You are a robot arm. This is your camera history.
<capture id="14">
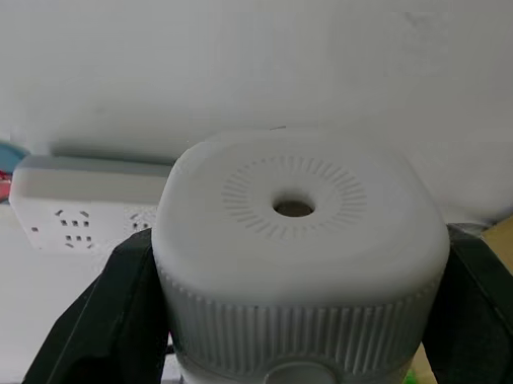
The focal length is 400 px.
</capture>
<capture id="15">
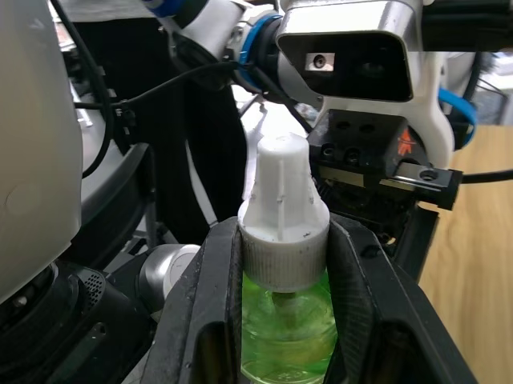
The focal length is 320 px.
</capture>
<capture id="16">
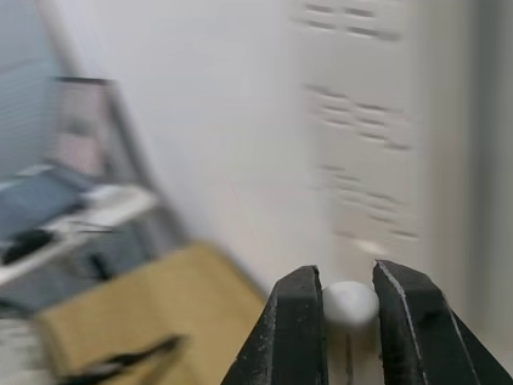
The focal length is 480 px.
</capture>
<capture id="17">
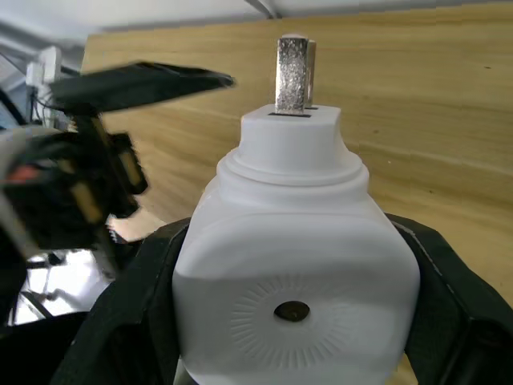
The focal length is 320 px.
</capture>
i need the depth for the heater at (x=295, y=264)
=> approx. 0.064 metres
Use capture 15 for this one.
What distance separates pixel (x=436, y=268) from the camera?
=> approx. 0.295 metres
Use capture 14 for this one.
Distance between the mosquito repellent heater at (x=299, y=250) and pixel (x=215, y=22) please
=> approx. 0.132 metres
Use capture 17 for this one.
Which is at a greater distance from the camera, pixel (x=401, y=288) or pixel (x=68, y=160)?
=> pixel (x=68, y=160)
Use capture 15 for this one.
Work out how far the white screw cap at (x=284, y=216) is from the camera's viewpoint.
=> approx. 0.083 metres
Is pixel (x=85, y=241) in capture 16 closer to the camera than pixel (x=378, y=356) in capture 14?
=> no
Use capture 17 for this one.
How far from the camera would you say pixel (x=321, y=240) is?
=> approx. 0.063 metres
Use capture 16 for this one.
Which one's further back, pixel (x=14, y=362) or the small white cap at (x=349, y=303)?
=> pixel (x=14, y=362)
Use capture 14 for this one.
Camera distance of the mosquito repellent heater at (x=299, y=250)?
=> approx. 0.067 metres
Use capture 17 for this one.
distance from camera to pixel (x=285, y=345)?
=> approx. 0.074 metres
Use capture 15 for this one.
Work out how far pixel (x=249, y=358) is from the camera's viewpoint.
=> approx. 0.108 metres
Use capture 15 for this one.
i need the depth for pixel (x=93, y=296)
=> approx. 0.256 metres
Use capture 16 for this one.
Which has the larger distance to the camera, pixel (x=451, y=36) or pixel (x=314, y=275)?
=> pixel (x=451, y=36)
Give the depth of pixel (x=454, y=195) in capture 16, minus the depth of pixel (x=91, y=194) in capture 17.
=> 0.035 metres
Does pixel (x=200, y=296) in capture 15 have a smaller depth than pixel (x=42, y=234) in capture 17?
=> yes
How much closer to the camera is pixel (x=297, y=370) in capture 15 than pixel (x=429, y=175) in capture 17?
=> 0.094 metres
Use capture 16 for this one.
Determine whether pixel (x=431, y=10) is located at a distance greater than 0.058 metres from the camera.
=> yes
